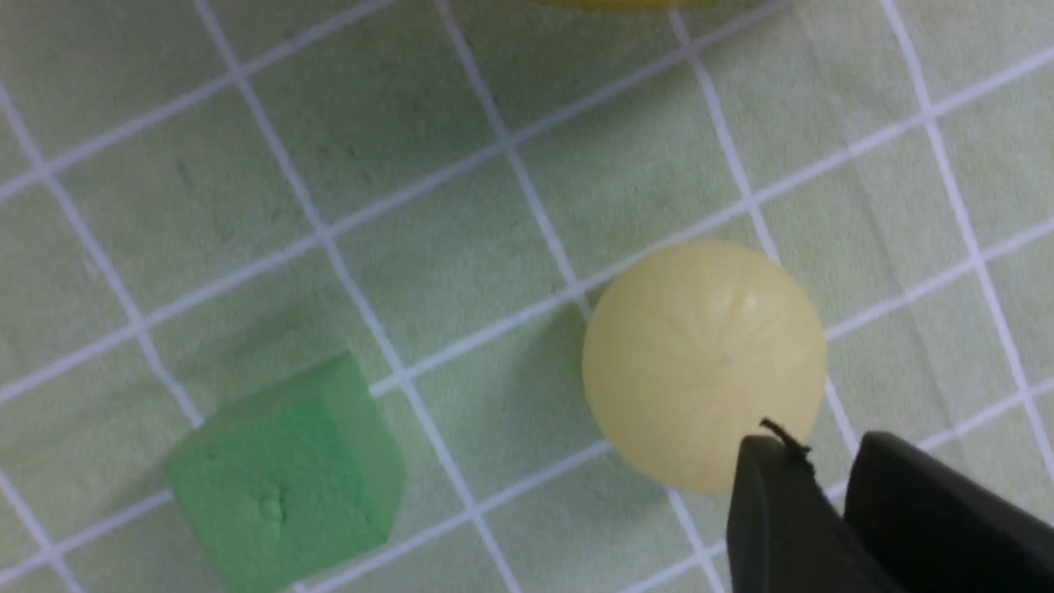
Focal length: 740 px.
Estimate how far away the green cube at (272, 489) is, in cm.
16.1
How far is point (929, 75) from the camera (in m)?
0.182
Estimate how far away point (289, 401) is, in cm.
15.3
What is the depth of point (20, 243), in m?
0.171
